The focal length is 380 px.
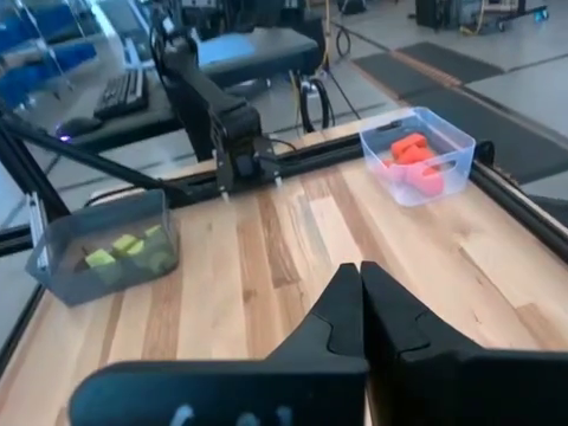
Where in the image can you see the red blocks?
(417,159)

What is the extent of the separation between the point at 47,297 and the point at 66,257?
0.086 m

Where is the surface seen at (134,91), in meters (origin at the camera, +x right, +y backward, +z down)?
(-0.443, -1.180, -0.362)

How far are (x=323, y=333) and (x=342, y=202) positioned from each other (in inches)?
23.58

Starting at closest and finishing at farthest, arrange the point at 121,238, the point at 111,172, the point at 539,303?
the point at 539,303, the point at 121,238, the point at 111,172

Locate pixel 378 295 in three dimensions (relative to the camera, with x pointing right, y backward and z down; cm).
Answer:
(2.1, -8.2, 1.8)

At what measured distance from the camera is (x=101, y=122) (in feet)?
3.567

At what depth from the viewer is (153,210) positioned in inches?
28.20

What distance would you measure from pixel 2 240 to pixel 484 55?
4.161 meters

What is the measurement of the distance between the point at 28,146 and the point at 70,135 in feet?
1.328

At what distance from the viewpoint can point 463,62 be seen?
3.595 metres

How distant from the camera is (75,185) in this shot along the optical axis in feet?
10.212

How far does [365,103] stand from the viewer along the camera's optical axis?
3.283 meters

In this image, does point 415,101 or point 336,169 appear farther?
point 415,101

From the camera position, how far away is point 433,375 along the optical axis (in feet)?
0.160

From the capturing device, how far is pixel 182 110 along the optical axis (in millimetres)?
1034

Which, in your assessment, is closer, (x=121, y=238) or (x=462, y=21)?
(x=121, y=238)

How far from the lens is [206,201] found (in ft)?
2.509
